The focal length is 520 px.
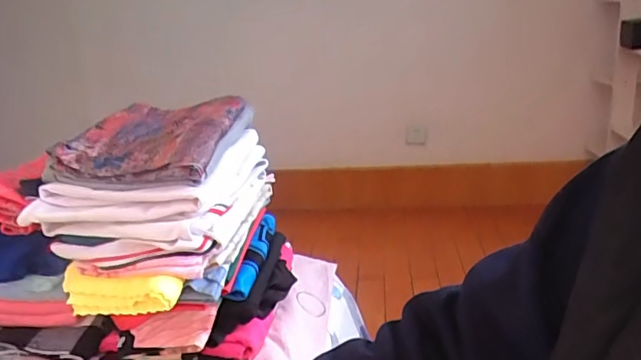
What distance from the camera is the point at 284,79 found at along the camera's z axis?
0.961 meters

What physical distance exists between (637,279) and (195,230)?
472mm

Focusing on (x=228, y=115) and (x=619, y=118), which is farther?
(x=619, y=118)

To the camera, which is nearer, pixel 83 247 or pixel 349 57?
pixel 83 247

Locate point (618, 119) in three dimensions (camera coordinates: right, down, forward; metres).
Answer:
(0.991, -0.203, 1.716)

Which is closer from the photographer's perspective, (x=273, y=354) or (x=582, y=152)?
(x=273, y=354)

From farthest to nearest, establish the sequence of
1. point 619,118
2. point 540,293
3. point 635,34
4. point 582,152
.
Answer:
1. point 582,152
2. point 619,118
3. point 635,34
4. point 540,293

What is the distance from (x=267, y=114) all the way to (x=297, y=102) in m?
0.075

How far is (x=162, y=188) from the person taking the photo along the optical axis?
0.597 m

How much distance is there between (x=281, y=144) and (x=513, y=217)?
1.094m

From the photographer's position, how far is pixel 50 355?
670mm

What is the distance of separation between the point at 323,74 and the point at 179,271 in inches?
21.00

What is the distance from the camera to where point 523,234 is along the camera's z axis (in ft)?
6.266

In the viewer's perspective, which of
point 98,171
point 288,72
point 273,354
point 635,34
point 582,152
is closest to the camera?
point 98,171

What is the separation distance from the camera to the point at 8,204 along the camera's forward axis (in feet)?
2.159

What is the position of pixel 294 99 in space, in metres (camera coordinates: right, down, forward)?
(-0.055, -0.167, 1.077)

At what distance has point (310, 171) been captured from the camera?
7.689 feet

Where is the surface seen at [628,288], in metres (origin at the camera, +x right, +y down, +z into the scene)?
(0.140, 0.049, 0.235)

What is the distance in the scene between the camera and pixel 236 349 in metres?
0.646

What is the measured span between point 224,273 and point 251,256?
8.5cm

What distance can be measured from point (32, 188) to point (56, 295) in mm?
149

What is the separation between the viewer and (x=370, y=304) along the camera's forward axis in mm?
1740

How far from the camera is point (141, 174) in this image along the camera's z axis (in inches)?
24.03
